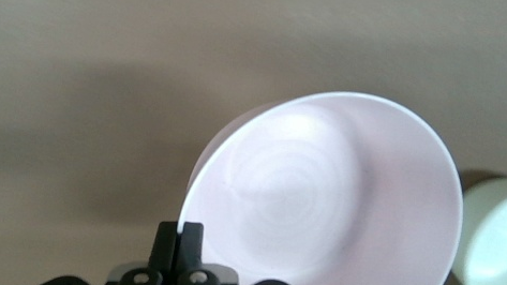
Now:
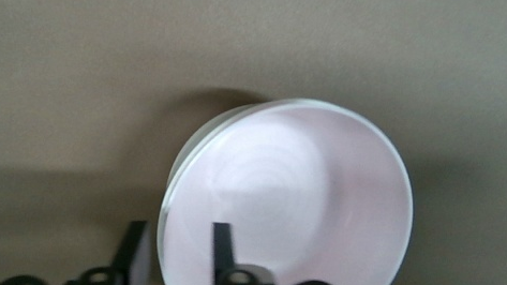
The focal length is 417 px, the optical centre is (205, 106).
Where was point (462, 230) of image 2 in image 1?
out of view
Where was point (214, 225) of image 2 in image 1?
on the gripper
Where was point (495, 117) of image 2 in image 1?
out of view
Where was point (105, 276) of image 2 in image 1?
on the gripper
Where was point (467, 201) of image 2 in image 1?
out of view
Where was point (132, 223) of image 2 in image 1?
on the gripper
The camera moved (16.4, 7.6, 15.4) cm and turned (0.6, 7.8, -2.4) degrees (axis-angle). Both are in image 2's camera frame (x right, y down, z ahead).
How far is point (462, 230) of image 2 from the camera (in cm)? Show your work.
Same point in image 1: out of view, so can't triangulate
Depth ≈ 26.3 cm
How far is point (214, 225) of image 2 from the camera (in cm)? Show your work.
Same point in image 1: it moves with the camera, so can't triangulate
Depth ≈ 15.7 cm
